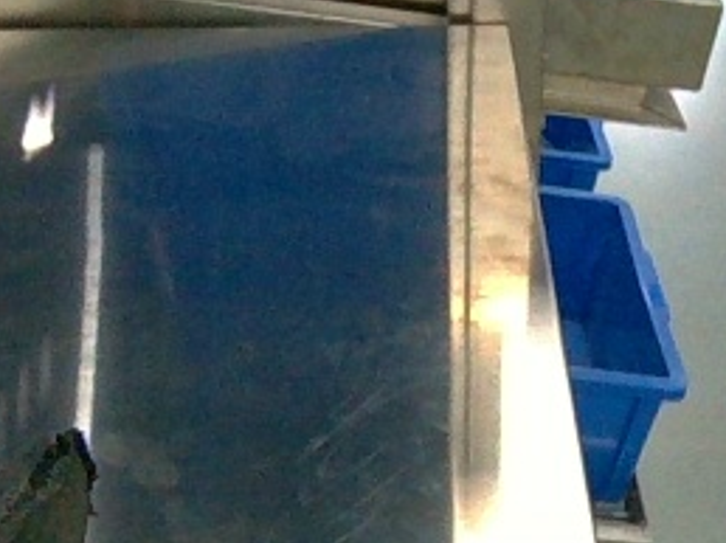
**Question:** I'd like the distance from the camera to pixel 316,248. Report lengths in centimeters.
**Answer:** Depth: 51.3 cm.

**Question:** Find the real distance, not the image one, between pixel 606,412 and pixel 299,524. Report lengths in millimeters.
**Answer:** approx 724 mm

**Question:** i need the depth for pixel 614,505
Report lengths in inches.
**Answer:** It's roughly 44.5 in from the lens.

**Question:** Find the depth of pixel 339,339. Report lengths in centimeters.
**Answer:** Around 45.5 cm.

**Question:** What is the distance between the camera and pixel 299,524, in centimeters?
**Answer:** 37.1 cm or so.

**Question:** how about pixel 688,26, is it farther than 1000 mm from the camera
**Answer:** No

